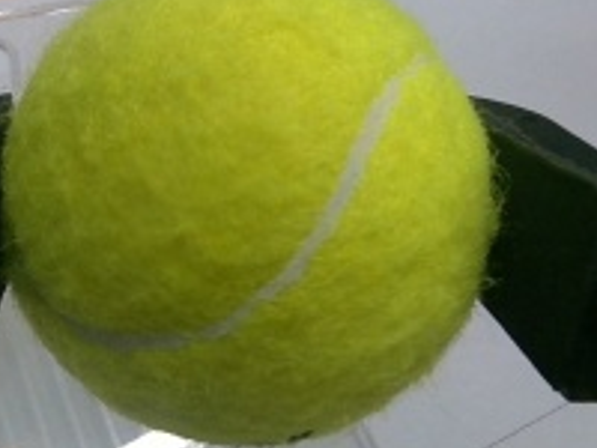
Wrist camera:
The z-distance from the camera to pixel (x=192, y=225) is 8 centimeters.
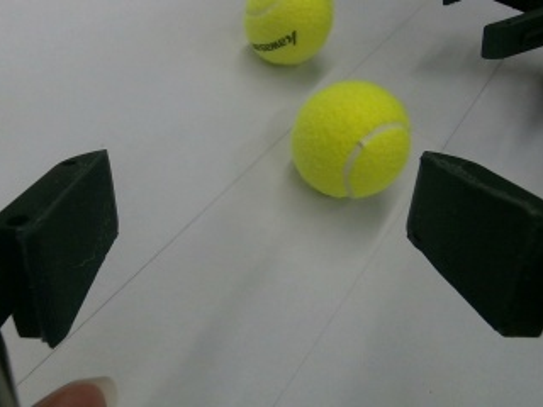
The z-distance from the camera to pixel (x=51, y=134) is 22 centimeters.
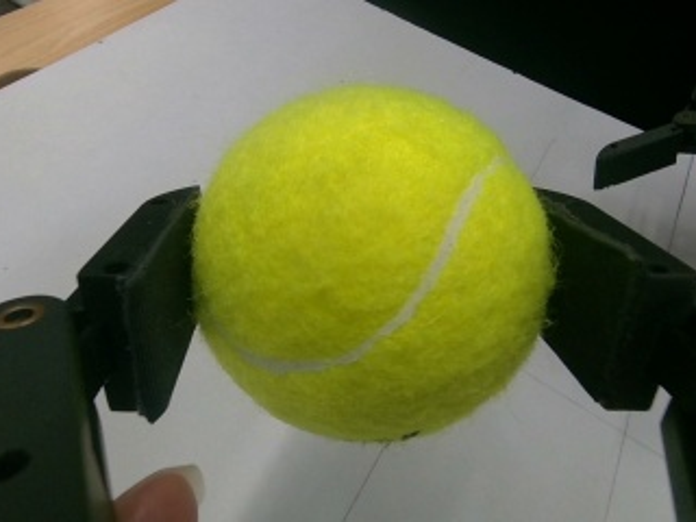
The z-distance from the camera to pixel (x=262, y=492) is 18 centimeters.
